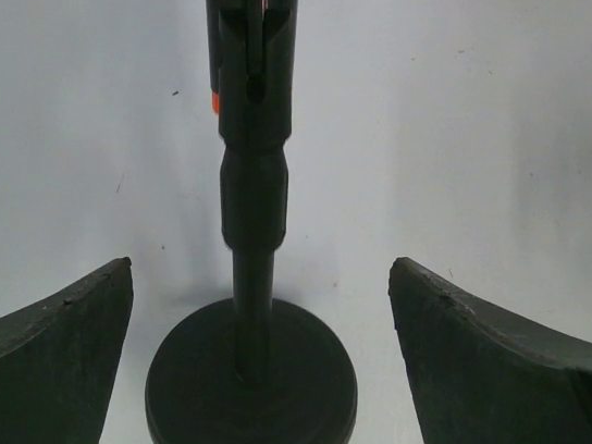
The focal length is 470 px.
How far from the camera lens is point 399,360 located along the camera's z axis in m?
0.300

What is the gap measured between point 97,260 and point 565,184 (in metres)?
0.314

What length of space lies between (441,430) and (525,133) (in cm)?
27.4

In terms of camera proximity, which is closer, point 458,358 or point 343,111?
point 458,358

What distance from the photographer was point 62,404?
3.74 inches

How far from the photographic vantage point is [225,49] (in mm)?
133

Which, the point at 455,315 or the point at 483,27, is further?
the point at 483,27

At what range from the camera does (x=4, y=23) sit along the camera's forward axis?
29.8cm

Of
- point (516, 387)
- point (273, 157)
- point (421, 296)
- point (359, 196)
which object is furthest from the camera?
point (359, 196)

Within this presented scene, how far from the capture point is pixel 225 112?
146mm

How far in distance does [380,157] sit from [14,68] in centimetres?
25.1

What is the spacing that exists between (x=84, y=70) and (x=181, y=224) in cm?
12.3

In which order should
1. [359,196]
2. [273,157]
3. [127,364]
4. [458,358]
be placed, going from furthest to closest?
[359,196] > [127,364] > [273,157] > [458,358]

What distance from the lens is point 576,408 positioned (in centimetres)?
6.3

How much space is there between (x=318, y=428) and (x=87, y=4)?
301 millimetres

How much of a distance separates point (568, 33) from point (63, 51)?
354 millimetres

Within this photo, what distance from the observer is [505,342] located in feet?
0.275

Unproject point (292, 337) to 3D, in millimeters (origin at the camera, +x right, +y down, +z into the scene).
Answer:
(-3, 63, 258)

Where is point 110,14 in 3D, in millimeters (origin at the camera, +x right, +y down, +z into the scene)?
(-127, -142, 307)

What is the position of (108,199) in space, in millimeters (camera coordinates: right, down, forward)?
(-120, -14, 291)

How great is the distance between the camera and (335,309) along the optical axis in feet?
0.983

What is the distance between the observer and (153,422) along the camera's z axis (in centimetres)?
22.2

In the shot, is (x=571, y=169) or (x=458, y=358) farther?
(x=571, y=169)
